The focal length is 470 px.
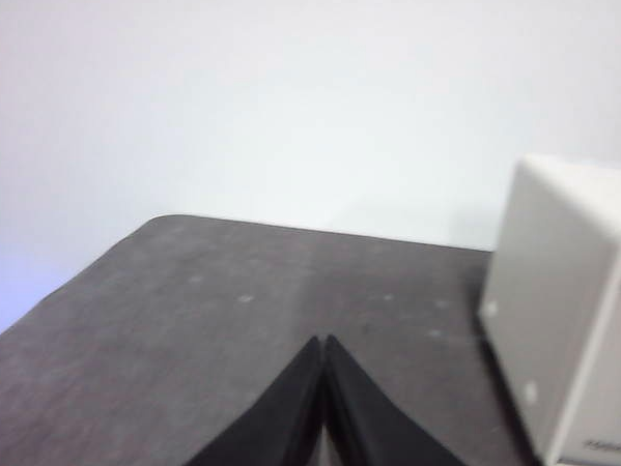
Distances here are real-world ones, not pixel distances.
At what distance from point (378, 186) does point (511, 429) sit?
415 mm

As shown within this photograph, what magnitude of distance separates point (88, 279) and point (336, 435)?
533 mm

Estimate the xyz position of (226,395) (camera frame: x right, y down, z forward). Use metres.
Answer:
(-0.071, 0.138, 0.401)

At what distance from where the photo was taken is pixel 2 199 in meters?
0.79

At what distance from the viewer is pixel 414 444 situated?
0.233ft

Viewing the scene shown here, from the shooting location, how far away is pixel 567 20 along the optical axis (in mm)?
615

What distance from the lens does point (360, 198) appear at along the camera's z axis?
2.405 ft

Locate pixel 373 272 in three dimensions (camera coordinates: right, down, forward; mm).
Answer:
(87, 55, 641)

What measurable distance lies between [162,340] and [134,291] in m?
0.11

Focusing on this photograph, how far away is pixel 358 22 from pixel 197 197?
355 mm

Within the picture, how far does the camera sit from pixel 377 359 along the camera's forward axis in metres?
0.46

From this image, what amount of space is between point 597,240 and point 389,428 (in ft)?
0.83

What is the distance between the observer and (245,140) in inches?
28.14

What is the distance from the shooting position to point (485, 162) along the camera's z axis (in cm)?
69.5

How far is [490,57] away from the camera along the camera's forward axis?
2.103 feet

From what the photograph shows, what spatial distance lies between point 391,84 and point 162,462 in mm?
544

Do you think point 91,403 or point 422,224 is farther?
point 422,224

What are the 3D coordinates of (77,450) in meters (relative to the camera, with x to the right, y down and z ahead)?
(-0.164, 0.154, 0.338)

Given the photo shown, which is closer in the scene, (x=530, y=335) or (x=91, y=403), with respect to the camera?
(x=530, y=335)

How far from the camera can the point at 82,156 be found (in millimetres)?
748

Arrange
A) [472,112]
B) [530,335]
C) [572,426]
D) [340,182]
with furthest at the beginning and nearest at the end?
[340,182] → [472,112] → [530,335] → [572,426]

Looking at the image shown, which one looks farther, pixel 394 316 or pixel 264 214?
pixel 264 214

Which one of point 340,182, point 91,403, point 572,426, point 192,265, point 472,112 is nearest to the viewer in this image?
point 572,426
